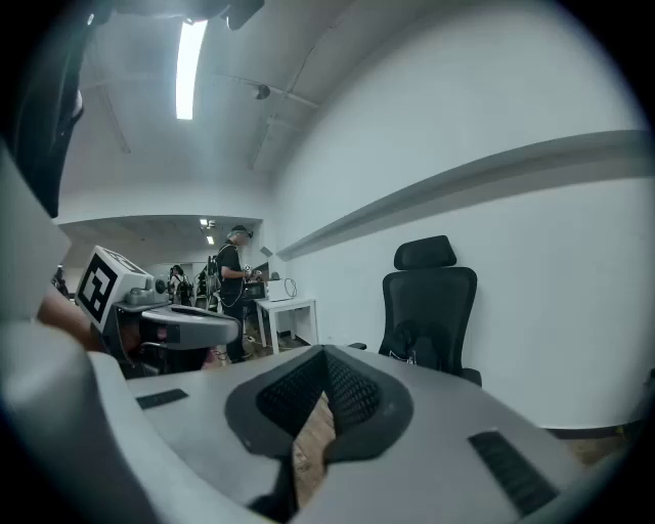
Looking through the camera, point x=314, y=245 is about 177 cm away.
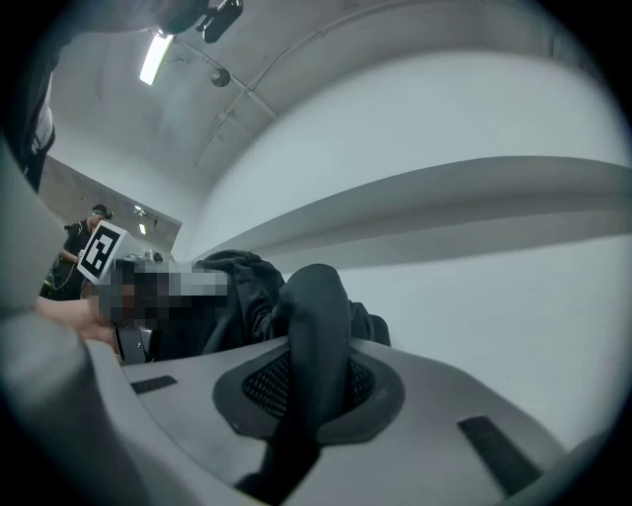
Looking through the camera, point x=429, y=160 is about 22 cm away.
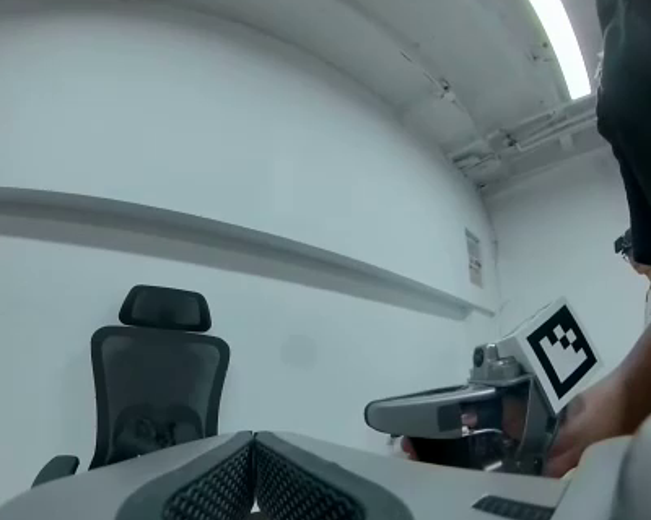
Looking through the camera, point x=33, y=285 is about 49 cm away.
